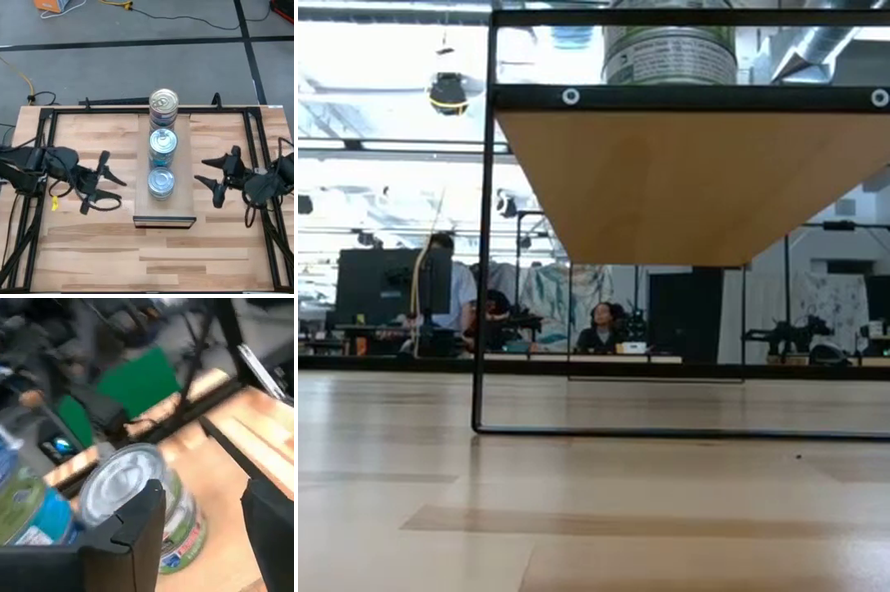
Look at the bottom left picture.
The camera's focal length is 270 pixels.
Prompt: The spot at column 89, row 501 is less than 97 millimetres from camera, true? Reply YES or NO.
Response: NO

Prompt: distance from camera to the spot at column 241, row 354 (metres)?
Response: Around 0.67 metres

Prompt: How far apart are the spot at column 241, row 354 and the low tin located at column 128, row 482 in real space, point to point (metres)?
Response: Around 0.58 metres

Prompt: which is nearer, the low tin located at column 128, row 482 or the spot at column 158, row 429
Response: The low tin located at column 128, row 482

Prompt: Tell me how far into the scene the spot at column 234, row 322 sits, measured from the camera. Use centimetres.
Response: Around 63 centimetres

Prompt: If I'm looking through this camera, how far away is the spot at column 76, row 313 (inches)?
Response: Around 11 inches

